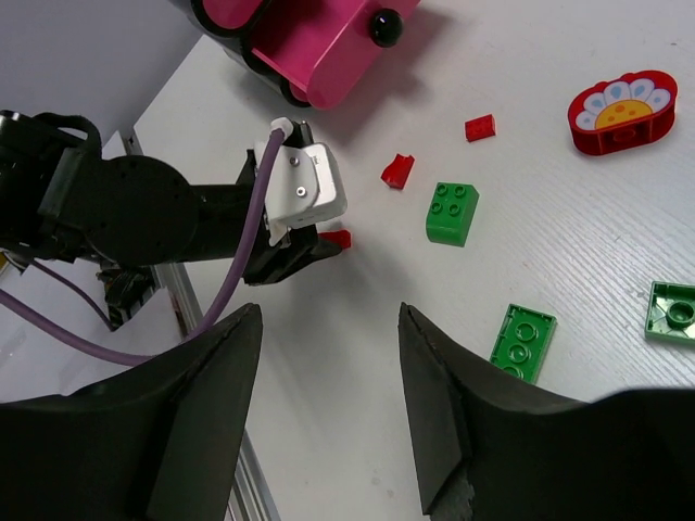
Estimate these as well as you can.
Keeping the gripper fixed, to line up with it the round black knob @ <387, 22> would have to be pushed in this view to the left.
The side of the image the round black knob @ <387, 22> must move toward to reach the round red lego @ <623, 113> is the right.
The round red lego @ <623, 113> is the target; the vertical direction the round black knob @ <387, 22> needs to travel in the image is down.
